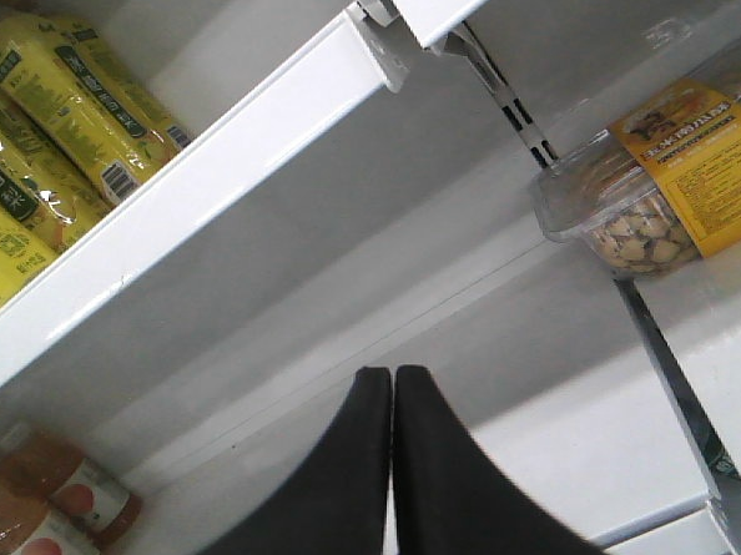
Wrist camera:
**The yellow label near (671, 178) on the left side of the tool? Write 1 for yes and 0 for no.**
0

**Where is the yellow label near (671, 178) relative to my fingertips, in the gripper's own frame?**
19.8 cm to the right; 3.0 cm down; 31.8 cm forward

